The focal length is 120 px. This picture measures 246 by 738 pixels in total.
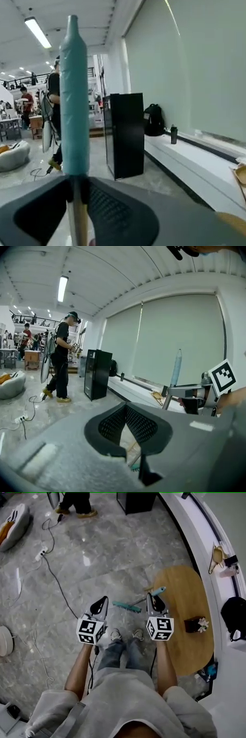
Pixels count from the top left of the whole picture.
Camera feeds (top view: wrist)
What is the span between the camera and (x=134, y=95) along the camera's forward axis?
4.634 ft

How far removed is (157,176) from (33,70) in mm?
5430

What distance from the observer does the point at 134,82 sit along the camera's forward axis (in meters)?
2.729

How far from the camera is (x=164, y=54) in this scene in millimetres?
1602

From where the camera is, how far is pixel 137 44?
2228 mm

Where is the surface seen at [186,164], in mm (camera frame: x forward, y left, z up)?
(1237, -659, -412)

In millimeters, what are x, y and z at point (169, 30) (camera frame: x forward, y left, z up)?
(1370, -662, 1129)

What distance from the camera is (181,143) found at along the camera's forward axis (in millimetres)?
1587

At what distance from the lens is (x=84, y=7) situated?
1.721 meters

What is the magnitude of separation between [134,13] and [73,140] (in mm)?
2691

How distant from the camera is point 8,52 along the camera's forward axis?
7.011 feet

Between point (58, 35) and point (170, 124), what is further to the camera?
point (58, 35)

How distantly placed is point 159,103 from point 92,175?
1.470m

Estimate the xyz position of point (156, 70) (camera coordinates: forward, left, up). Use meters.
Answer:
(1.897, -0.548, 0.799)

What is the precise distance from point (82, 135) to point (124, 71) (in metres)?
3.090

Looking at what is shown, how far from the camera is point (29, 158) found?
6.265 ft

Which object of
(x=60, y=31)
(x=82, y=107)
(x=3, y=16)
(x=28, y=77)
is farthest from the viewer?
(x=28, y=77)

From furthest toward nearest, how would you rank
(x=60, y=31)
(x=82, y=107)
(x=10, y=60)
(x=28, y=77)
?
(x=28, y=77) → (x=10, y=60) → (x=60, y=31) → (x=82, y=107)

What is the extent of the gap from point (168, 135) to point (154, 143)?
264mm

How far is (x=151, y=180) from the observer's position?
1.492m

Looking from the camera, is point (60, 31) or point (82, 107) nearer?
point (82, 107)

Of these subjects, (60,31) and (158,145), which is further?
(60,31)

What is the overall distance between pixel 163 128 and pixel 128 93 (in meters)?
1.378
